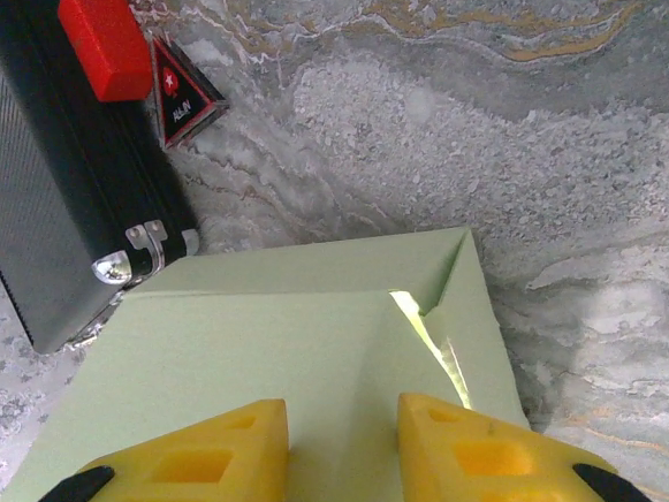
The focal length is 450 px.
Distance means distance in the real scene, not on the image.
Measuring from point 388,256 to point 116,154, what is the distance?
0.638 ft

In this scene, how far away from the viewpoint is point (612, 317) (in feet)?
0.454

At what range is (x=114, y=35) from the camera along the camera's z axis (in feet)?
0.826

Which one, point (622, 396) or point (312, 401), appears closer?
point (312, 401)

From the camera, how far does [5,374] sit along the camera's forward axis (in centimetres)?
59.3

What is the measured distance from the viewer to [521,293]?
0.513 feet

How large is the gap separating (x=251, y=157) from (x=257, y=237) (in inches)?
1.78

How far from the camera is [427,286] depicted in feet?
0.409

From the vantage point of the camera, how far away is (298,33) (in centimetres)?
18.6

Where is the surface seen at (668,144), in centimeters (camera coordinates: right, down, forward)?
(8.7, -2.8, 11.6)

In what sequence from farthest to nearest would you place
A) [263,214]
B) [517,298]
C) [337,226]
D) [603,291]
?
[263,214]
[337,226]
[517,298]
[603,291]

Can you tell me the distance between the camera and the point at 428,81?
0.155 metres

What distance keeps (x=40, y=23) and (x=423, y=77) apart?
0.237 m

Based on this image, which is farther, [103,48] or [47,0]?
[47,0]

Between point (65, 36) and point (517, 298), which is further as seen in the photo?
point (65, 36)

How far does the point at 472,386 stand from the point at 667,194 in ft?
0.246

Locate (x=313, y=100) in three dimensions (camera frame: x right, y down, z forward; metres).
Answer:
(-0.009, -0.065, 0.193)

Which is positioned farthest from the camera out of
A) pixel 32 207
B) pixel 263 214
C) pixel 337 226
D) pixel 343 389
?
pixel 32 207

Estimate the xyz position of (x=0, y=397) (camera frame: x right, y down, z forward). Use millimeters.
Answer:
(-435, 191, 584)

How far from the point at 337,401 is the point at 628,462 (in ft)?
0.376

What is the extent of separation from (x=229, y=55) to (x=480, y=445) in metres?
0.209

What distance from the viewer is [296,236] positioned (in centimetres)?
22.8

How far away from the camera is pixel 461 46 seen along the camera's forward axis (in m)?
0.143
